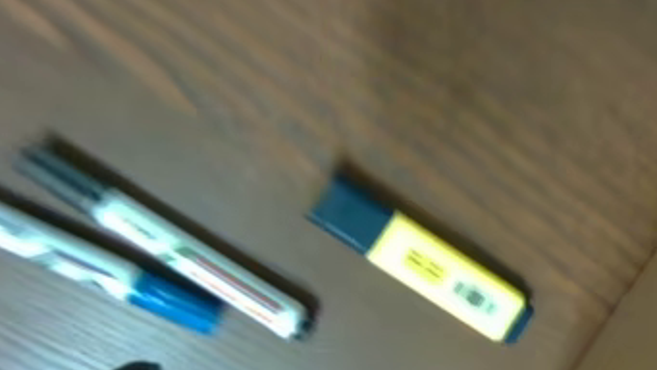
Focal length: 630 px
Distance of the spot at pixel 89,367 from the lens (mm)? 294 millimetres.
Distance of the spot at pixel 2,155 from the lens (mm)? 288 millimetres.
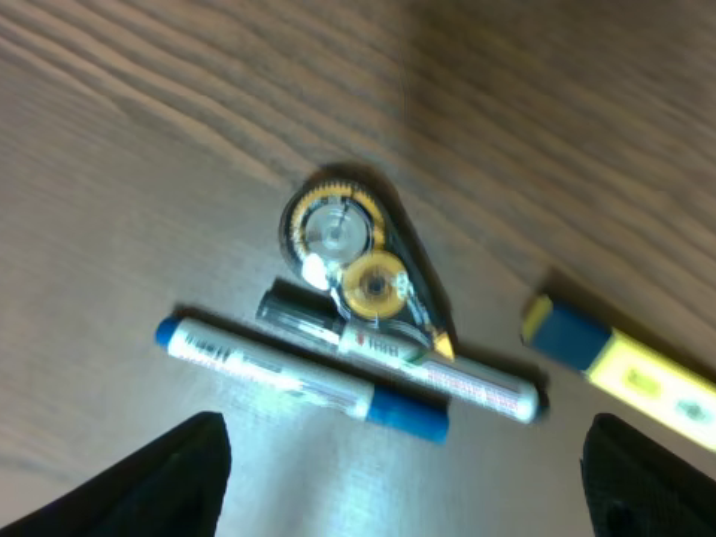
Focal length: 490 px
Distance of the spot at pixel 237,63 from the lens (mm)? 208 millimetres.
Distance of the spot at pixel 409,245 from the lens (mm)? 217 millimetres.
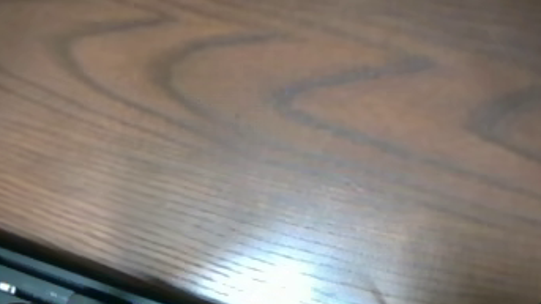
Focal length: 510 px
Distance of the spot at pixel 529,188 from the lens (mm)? 322 millimetres.
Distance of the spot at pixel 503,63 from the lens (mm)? 328 millimetres.
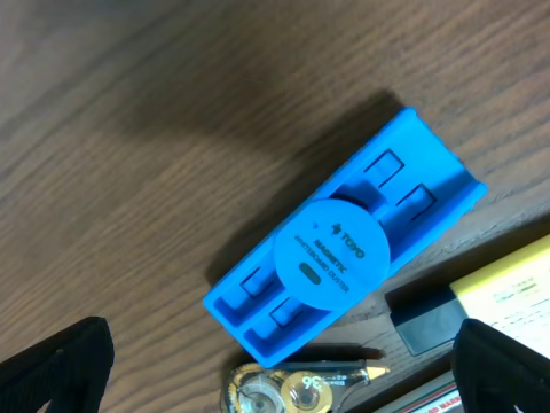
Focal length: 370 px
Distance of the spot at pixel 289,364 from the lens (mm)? 208 millimetres.
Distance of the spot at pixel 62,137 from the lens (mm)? 226 millimetres.
